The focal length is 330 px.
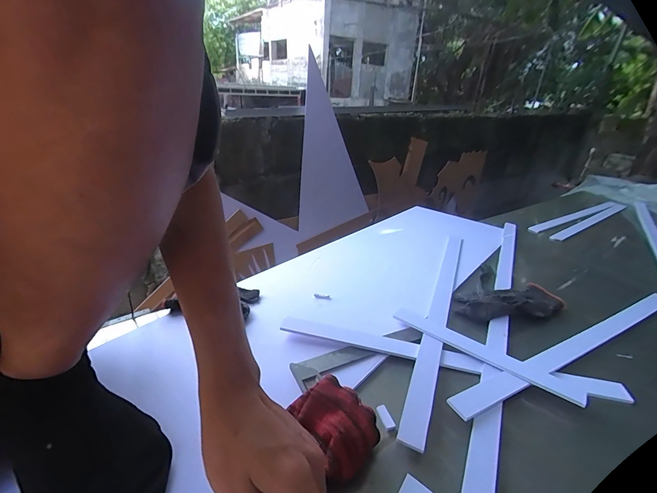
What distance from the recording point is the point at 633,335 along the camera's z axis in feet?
1.639

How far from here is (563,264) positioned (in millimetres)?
710

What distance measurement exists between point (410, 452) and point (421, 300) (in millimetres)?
247

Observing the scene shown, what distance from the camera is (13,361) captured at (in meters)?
0.258

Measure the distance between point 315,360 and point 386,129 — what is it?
1.279 m

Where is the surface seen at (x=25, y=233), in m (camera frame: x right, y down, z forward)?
(-0.139, -0.006, 0.151)

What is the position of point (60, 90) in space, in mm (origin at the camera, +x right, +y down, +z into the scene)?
(-90, -52, 110)

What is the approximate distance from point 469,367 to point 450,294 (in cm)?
15.2

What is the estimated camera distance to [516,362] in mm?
411

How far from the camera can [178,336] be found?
0.450 meters

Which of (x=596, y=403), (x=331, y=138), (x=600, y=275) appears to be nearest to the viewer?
(x=596, y=403)

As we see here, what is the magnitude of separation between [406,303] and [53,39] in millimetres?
499

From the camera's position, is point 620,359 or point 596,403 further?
point 620,359

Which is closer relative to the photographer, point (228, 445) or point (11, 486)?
point (228, 445)

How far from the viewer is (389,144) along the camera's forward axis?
1.492 metres

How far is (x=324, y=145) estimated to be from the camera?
134.6 cm

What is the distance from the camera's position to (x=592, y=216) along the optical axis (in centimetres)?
101.4

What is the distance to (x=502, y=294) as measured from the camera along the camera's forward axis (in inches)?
21.23

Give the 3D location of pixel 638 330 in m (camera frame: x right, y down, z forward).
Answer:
(0.486, 0.131, 0.514)

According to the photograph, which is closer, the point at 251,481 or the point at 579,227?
the point at 251,481

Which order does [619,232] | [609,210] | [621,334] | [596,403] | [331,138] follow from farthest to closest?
[331,138], [609,210], [619,232], [621,334], [596,403]

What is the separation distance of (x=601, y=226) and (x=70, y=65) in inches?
45.44

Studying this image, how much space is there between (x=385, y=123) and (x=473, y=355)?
124.4 centimetres
